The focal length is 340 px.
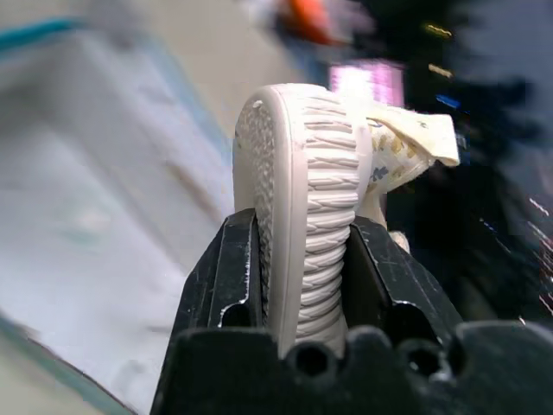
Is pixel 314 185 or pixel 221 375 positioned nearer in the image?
pixel 221 375

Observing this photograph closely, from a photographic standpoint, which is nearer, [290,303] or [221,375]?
[221,375]

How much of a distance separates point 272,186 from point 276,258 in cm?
1.6

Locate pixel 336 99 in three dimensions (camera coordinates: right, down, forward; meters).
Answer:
(0.016, -0.027, 0.087)

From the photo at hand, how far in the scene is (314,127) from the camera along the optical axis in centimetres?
7.7

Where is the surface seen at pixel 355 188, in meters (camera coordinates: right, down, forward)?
(0.019, -0.004, 0.080)

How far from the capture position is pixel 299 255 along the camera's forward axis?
73 millimetres

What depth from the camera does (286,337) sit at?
7.9cm

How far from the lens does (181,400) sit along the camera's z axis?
0.05 metres

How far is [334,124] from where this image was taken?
0.259 feet

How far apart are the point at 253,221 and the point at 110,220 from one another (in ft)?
0.71

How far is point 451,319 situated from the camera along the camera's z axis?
6.2 cm

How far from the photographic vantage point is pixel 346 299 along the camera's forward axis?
8.0 centimetres

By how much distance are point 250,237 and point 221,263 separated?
0.01 metres

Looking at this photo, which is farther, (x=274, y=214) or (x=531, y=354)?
(x=274, y=214)

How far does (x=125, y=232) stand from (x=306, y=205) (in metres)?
0.23

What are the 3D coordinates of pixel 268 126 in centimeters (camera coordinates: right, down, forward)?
(-0.1, -1.9, 8.1)

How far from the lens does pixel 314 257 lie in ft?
0.25

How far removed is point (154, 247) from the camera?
11.21 inches
